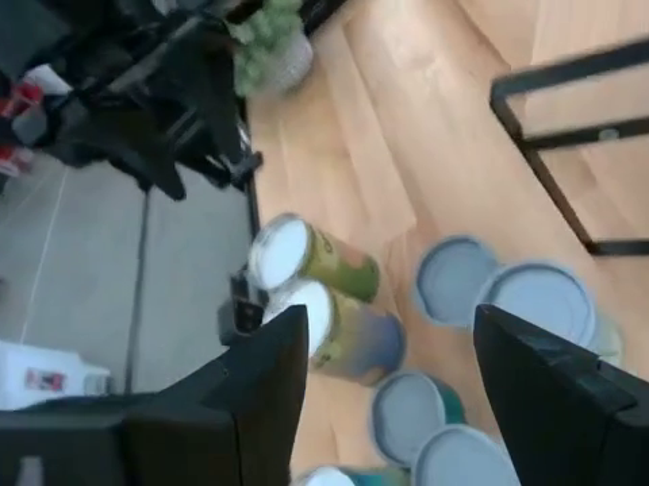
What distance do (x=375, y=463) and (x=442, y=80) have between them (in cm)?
36.8

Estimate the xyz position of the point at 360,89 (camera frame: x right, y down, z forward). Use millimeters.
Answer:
(45, -187, 533)

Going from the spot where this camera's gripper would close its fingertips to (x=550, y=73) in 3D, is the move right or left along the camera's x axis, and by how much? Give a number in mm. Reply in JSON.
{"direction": "right", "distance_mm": 65}

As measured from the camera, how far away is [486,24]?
0.435 metres

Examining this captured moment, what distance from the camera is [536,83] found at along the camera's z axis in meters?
0.160

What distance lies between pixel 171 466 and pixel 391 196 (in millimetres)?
405

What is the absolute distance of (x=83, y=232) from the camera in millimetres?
3521

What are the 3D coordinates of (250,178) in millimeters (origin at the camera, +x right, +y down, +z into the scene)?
(-101, -90, 624)

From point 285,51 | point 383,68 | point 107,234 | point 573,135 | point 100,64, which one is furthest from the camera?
point 107,234

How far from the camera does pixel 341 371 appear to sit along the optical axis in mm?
321

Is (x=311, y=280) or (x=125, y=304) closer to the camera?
(x=311, y=280)

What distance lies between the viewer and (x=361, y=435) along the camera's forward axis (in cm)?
35.5

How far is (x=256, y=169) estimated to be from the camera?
625 mm

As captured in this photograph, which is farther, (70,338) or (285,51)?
(70,338)

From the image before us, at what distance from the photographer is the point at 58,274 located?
3508 millimetres

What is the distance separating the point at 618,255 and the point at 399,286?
0.566 ft

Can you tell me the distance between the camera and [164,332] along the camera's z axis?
219.9 cm

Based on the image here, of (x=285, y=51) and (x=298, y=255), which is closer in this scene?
(x=298, y=255)

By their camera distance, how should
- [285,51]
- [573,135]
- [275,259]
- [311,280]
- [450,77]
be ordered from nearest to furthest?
1. [573,135]
2. [311,280]
3. [275,259]
4. [450,77]
5. [285,51]

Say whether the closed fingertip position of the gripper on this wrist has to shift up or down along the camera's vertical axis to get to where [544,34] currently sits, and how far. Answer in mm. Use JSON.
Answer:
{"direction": "up", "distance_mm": 121}

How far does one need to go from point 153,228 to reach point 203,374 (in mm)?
2850

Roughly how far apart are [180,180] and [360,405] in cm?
22.9

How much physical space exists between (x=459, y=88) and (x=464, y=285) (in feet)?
0.762

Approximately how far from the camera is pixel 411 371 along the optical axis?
0.314 meters

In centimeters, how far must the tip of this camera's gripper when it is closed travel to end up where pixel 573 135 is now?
13.1

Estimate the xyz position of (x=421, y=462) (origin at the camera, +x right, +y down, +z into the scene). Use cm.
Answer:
(5.9, 13.3, 26.1)

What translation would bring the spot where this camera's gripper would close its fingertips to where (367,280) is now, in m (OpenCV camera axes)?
(0.020, 0.014, 0.283)
